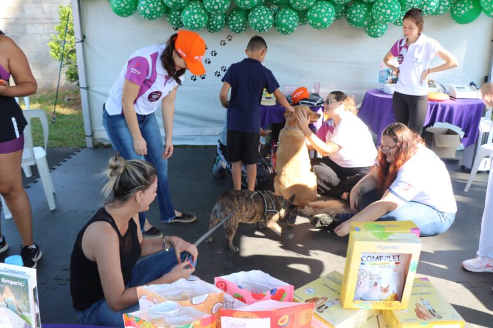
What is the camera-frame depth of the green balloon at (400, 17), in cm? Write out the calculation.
Edges: (406, 8), (396, 25)
Real size parallel to the image plane ≈ 27.2 cm
Apparent size = √((406 - 396)² + (25 - 8)²) = 20 px
Focal length ≈ 390 px
Depth = focal length × real size / apparent size = 390 × 27.2 / 20 = 530.4 cm
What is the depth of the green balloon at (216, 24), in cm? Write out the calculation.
Edges: (207, 23), (225, 23)
Real size parallel to the image plane ≈ 26.2 cm
Apparent size = 225 - 207 = 18 px
Depth = focal length × real size / apparent size = 390 × 26.2 / 18 = 567.7 cm
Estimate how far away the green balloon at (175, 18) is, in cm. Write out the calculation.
Edges: (174, 9), (174, 27)
Real size parallel to the image plane ≈ 26.2 cm
Apparent size = 27 - 9 = 18 px
Depth = focal length × real size / apparent size = 390 × 26.2 / 18 = 567.7 cm
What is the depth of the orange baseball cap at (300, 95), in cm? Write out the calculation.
Edges: (291, 99), (308, 90)
Real size parallel to the image plane ≈ 25.5 cm
Apparent size = √((308 - 291)² + (99 - 90)²) = 19 px
Depth = focal length × real size / apparent size = 390 × 25.5 / 19 = 523.4 cm
